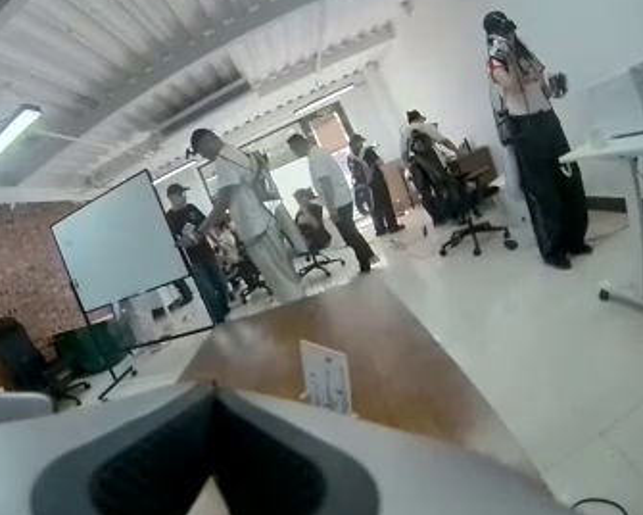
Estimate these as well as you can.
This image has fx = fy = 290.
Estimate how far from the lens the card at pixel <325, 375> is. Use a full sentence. In camera coordinates, the card at pixel <325, 375> has a depth of 0.38 m.
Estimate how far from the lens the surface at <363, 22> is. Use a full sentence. In camera coordinates, the surface at <363, 22> has a depth of 3.65 m.
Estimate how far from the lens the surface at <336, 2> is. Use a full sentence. In camera coordinates, the surface at <336, 2> has a depth of 2.88 m.
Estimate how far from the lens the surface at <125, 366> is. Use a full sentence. In camera coordinates, the surface at <125, 366> has a depth of 2.80 m.
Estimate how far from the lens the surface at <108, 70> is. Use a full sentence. In camera coordinates, the surface at <108, 70> has a depth of 1.94 m.
